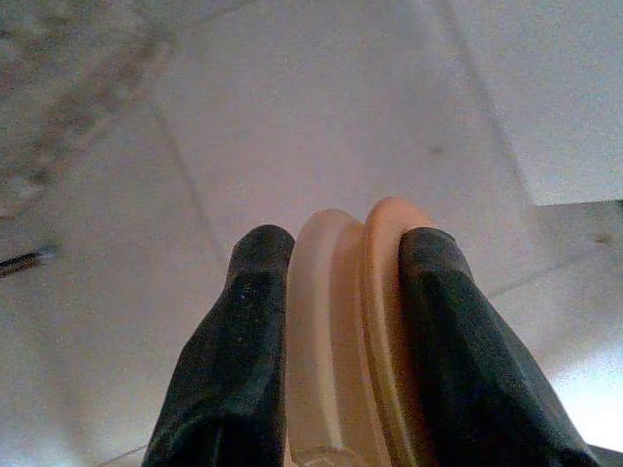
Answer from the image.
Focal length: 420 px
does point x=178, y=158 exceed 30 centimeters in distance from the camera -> yes
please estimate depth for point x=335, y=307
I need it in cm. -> ~7.9 centimeters
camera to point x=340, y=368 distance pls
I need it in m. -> ~0.071 meters
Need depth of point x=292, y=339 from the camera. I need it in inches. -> ~3.0 inches
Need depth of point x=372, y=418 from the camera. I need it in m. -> ~0.066 meters
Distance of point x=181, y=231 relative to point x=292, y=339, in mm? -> ~616 millimeters
